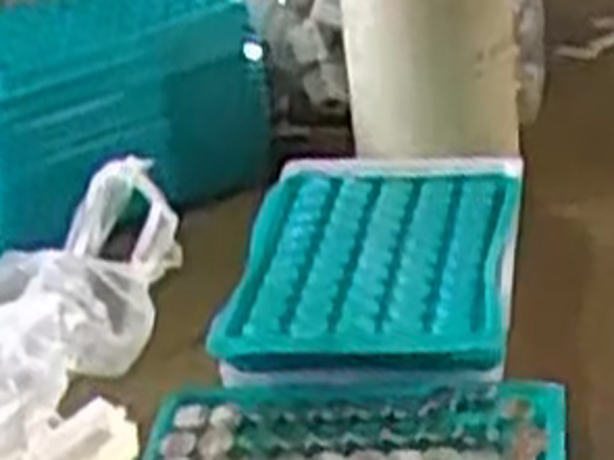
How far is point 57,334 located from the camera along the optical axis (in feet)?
1.72

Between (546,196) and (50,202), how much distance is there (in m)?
0.20

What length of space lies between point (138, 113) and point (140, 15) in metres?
0.06

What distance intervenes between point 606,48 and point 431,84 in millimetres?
224

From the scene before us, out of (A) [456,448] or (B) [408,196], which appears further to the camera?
(B) [408,196]

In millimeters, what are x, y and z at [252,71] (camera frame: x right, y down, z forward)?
(-23, -69, 742)

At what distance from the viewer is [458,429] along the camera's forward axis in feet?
1.73

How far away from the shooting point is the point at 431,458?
0.52m

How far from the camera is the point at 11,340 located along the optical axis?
50.4 centimetres

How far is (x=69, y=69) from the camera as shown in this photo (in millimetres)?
687

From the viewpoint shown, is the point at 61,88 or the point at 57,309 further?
the point at 61,88

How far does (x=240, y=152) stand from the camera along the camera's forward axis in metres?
0.72

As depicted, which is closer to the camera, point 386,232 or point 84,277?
point 84,277

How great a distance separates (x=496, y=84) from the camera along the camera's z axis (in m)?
0.67

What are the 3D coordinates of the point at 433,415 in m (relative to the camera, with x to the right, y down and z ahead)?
(0.041, 0.060, 0.537)

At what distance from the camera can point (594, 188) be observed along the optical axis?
2.285 ft

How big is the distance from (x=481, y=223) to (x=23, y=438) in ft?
0.62

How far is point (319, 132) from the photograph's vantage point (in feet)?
2.47

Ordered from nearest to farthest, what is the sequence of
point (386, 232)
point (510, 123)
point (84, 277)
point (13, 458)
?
point (13, 458)
point (84, 277)
point (386, 232)
point (510, 123)

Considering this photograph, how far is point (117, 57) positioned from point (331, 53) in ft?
0.35

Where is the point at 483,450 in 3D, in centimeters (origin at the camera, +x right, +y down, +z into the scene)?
(5.5, 6.9, 51.6)

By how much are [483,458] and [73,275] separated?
14.5cm

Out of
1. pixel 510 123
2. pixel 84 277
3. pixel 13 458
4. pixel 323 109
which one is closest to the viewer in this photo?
pixel 13 458
